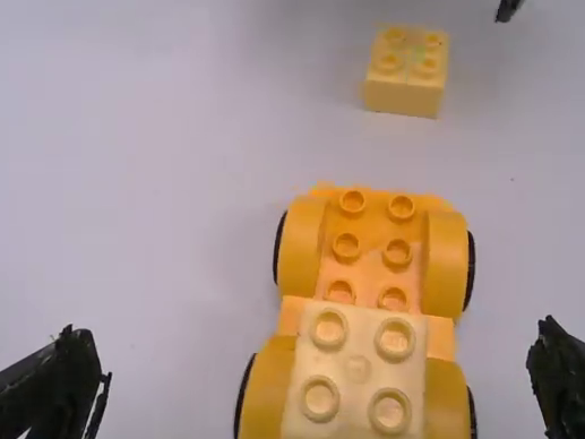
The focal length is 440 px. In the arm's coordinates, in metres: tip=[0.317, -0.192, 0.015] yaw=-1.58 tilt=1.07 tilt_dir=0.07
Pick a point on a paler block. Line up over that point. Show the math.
Paler block: pixel (359, 416)
Spot straight below the gripper: (318, 370)
Offset right in the picture ≈ 0.009 m
Offset up in the picture ≈ -0.010 m
Picture right, in the arm's axes = (cos(yaw), sin(yaw)) = (cos(-1.58), sin(-1.58)) = (-0.009, -1.000)
Picture up, in the arm's axes = (-sin(yaw), cos(yaw)) = (1.000, -0.009)
Move = offset right × picture right + offset up × picture up = 0.009 × (-0.009, -1.000) + (-0.010) × (1.000, -0.009) = (-0.010, -0.009) m
Goal = tip + move = (0.317, -0.192) + (-0.010, -0.009) = (0.307, -0.201) m
Length of the move = √((-0.010)² + (-0.009)²) = 0.013 m
Lined up already (within 0.02 m)? 0.013 < 0.02, so yes
